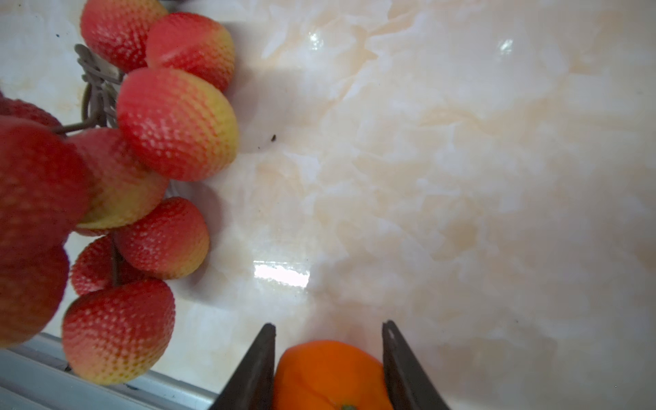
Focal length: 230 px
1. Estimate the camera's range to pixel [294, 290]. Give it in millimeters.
127 mm
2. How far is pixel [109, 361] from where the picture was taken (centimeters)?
8.9 cm
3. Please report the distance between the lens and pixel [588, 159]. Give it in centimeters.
9.9 cm
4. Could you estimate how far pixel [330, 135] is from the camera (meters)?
0.120 m
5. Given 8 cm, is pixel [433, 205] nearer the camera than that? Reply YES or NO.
NO
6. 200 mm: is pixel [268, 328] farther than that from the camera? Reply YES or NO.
NO
